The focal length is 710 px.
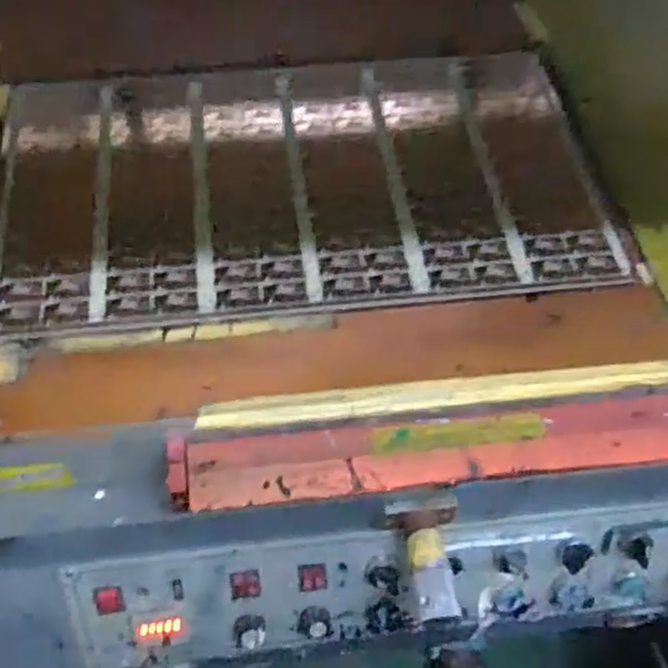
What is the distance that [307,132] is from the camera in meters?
0.684

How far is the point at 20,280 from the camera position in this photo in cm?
56.8

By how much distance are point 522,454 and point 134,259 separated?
338mm

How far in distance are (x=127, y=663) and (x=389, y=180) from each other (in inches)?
19.45

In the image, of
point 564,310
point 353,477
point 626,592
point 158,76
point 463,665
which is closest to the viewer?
point 353,477

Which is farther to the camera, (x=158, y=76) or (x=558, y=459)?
(x=158, y=76)

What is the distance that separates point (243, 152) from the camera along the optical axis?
25.98 inches

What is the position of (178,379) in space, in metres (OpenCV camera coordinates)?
(-0.119, 0.038, 0.531)

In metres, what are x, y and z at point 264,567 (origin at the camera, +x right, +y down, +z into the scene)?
(-0.063, 0.209, 0.605)

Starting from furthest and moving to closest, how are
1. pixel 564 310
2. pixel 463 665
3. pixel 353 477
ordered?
pixel 463 665 → pixel 564 310 → pixel 353 477

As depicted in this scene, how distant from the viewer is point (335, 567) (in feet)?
2.008

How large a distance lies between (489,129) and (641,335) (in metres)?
0.256

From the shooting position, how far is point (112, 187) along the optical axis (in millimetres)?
631

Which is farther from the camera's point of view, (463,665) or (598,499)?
(463,665)

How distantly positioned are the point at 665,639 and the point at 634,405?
25.28 inches

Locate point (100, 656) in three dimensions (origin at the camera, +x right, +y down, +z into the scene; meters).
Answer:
(-0.212, 0.295, 0.607)

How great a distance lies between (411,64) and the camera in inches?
29.68

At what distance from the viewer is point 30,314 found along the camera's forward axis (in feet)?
1.801

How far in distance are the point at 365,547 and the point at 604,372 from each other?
247 millimetres

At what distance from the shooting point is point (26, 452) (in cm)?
51.3

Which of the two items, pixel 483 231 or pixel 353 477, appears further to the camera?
pixel 483 231

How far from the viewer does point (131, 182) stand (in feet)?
2.079

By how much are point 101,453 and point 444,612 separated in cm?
28.6
